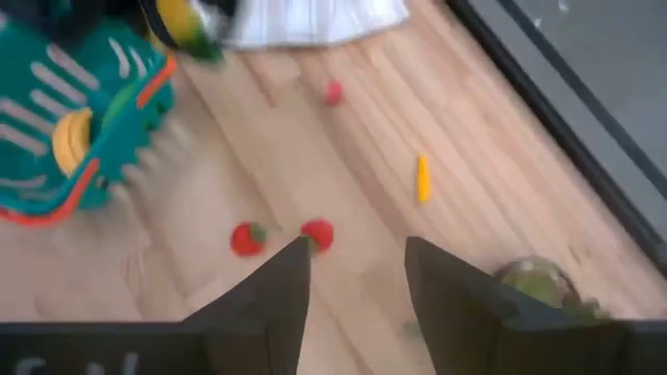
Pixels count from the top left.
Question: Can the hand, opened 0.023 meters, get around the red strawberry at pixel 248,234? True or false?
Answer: False

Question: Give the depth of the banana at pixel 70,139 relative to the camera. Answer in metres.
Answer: 0.388 meters

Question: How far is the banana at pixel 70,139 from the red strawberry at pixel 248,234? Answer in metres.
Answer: 0.237 meters

